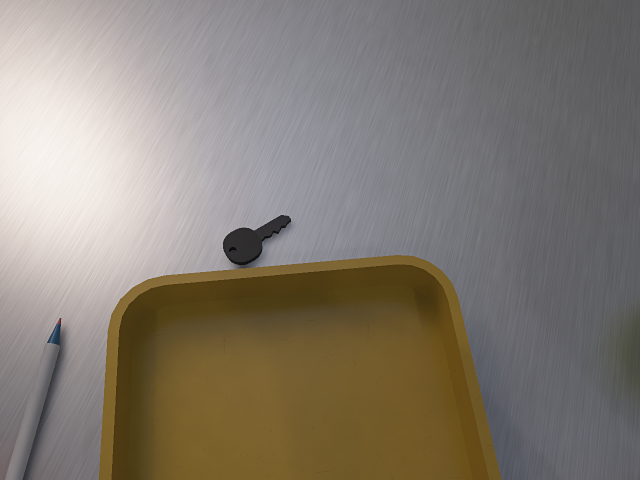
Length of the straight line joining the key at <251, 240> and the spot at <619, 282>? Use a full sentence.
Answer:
The 3D distance between the key at <251, 240> and the spot at <619, 282> comes to 20.1 centimetres.
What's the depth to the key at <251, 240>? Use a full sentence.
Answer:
In this image, the depth of the key at <251, 240> is roughly 32.3 centimetres.
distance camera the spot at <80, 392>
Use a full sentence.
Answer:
The distance from the camera to the spot at <80, 392> is 28.6 centimetres.
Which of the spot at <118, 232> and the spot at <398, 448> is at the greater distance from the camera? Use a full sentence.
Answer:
Of the spot at <118, 232> and the spot at <398, 448>, the one sitting further away is the spot at <118, 232>.
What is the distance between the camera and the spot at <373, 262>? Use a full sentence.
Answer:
From the look of it, the spot at <373, 262> is 29.3 centimetres from the camera.
